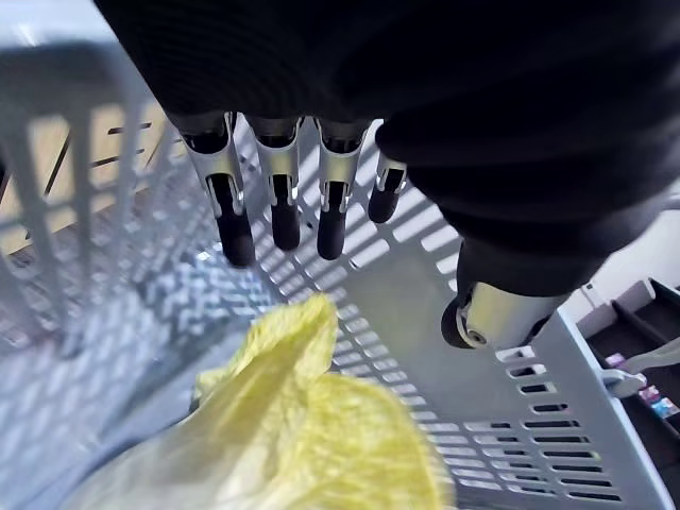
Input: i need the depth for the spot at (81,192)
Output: 15.5 centimetres
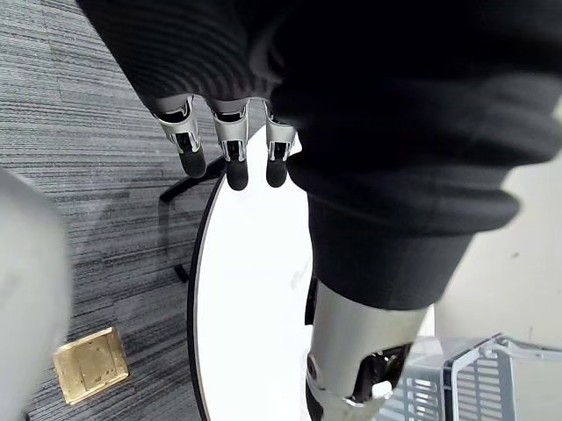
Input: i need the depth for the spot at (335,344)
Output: 7.2 centimetres
